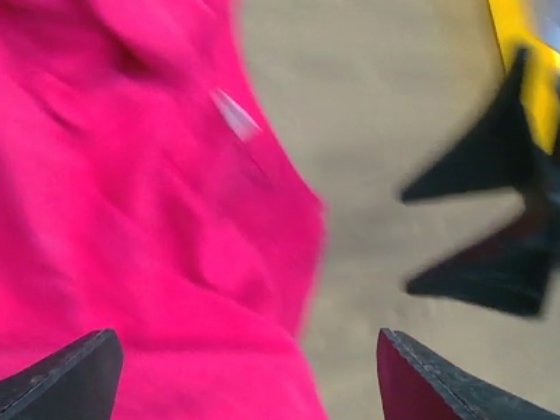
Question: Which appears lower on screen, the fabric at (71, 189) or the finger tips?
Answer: The finger tips.

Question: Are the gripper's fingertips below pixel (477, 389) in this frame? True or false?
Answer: False.

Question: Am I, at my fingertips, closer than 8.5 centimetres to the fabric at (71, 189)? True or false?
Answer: False.

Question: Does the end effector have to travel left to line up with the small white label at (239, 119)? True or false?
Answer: True.

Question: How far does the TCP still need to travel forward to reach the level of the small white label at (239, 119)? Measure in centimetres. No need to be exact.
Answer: 23 centimetres.

